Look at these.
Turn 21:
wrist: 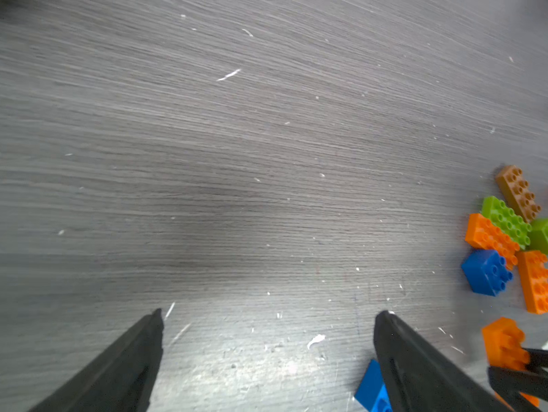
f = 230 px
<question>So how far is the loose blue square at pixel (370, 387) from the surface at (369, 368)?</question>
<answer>about 13 mm</answer>
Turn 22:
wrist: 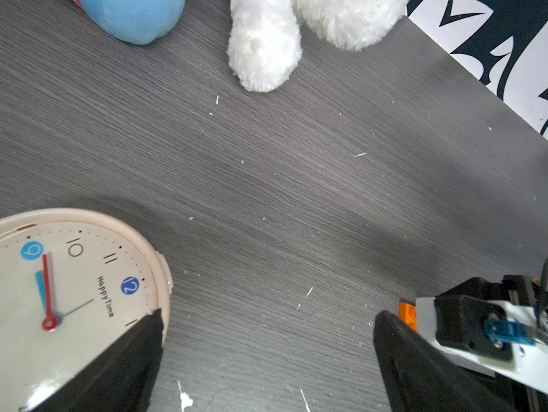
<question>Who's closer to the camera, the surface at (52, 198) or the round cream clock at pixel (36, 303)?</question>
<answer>the round cream clock at pixel (36, 303)</answer>
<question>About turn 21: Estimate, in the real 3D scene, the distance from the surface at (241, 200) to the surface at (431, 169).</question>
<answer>about 218 mm</answer>
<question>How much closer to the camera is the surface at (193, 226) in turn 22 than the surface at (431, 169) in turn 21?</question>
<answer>61 mm</answer>
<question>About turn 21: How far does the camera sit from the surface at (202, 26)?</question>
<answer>about 187 mm</answer>
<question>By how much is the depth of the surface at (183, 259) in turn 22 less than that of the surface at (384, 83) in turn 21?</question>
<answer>63 mm</answer>
